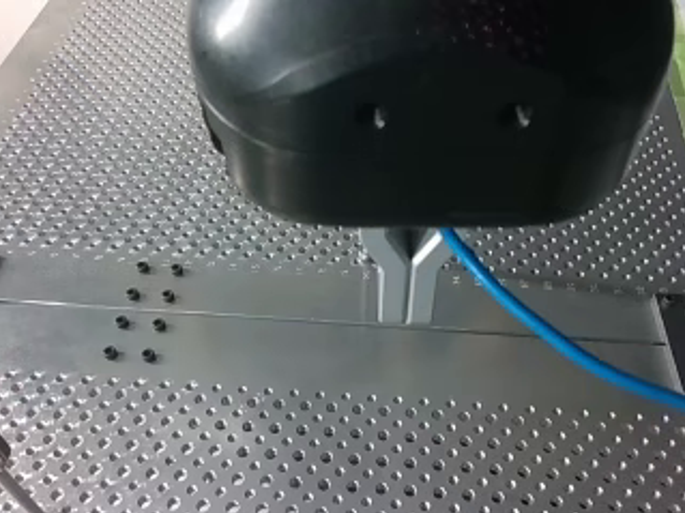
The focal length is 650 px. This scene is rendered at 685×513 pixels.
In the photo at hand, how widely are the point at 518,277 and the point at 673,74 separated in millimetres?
401

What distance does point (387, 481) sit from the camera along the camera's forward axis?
450 mm

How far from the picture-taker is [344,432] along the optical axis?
1.559ft

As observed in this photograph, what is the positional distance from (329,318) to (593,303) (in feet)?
0.745

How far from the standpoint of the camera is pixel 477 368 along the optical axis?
0.512m

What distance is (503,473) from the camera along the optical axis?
0.453m

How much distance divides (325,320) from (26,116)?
0.430 m

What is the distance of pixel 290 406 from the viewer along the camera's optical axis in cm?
48.9

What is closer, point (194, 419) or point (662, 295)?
point (194, 419)

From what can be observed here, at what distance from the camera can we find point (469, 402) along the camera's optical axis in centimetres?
49.2

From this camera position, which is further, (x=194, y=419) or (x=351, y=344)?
(x=351, y=344)

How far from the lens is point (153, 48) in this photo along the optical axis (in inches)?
32.42

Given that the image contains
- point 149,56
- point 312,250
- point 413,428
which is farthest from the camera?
point 149,56

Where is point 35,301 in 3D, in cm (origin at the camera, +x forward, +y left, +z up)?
(55.7, 25.8, -3.8)

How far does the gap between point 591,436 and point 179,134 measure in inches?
19.84

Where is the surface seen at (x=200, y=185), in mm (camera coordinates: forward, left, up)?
(656, 141, 70)

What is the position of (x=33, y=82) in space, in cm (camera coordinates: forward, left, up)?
(77.1, 35.6, 20.0)

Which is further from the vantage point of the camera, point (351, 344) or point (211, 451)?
point (351, 344)

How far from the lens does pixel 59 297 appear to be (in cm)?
56.0

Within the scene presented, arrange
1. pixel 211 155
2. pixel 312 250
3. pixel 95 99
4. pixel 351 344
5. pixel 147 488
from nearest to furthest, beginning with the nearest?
pixel 147 488
pixel 351 344
pixel 312 250
pixel 211 155
pixel 95 99

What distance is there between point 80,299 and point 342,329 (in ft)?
0.735

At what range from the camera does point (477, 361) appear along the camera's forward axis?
20.33 inches

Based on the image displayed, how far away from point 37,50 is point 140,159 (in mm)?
260
